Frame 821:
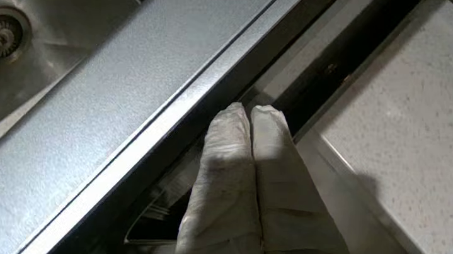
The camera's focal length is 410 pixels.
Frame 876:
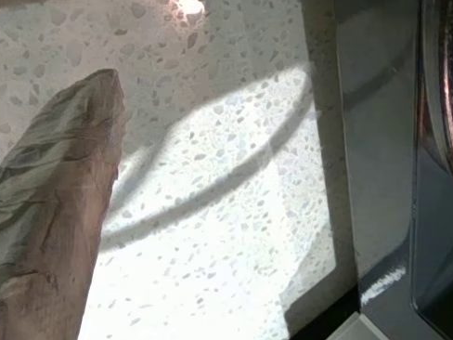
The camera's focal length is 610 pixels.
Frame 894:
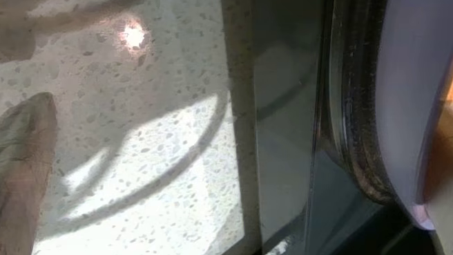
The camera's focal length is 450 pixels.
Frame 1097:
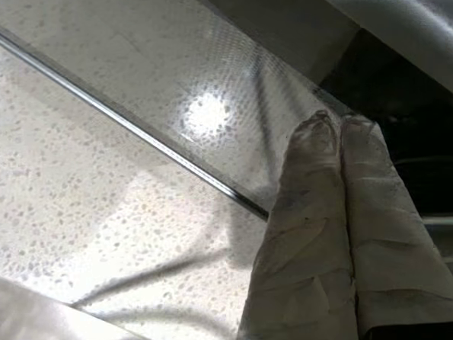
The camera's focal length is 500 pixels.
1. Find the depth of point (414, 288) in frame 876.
20.5 centimetres
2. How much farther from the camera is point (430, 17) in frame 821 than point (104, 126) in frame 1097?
5.4 centimetres
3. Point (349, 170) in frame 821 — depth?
38.1 centimetres
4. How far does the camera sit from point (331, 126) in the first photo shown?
39.4 centimetres
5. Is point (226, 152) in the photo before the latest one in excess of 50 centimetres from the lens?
no
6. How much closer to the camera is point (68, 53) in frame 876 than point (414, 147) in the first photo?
23.7 centimetres
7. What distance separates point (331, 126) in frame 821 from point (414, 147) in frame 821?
7.7 centimetres
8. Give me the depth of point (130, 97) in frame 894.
16.2 centimetres
